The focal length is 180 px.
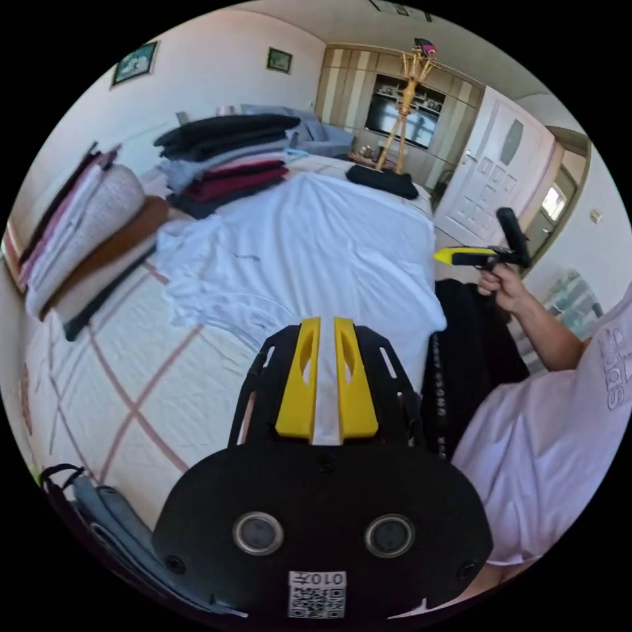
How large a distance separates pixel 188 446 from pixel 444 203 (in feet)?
8.653

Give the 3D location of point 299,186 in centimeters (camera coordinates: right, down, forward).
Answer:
(-6.1, -45.9, 52.4)

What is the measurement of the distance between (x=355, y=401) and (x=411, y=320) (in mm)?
266

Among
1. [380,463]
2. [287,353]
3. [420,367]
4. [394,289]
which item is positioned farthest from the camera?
[394,289]

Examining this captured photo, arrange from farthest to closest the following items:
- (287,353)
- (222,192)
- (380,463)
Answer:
(222,192) > (287,353) > (380,463)

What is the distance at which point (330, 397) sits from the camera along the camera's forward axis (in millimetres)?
208

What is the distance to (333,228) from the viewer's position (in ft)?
1.271

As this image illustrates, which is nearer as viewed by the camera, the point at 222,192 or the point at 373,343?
the point at 373,343

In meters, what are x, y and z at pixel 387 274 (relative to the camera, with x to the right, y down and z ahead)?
(0.131, -0.090, 0.328)

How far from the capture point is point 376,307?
28.7 centimetres

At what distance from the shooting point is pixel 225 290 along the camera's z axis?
0.262 metres

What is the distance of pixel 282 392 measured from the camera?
7.5 centimetres

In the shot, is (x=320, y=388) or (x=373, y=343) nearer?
(x=373, y=343)

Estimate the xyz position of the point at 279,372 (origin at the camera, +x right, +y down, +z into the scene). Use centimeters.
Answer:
(-1.8, 2.3, 8.3)

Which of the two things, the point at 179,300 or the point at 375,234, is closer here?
the point at 179,300

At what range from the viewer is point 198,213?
0.363m

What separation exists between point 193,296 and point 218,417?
0.582 ft

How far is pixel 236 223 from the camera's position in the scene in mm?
374

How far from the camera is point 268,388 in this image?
0.076 metres

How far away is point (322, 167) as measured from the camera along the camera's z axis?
2.323ft

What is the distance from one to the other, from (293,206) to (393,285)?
33.6cm

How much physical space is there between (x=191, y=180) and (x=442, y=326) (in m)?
0.616

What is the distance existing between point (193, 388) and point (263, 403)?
18.5cm
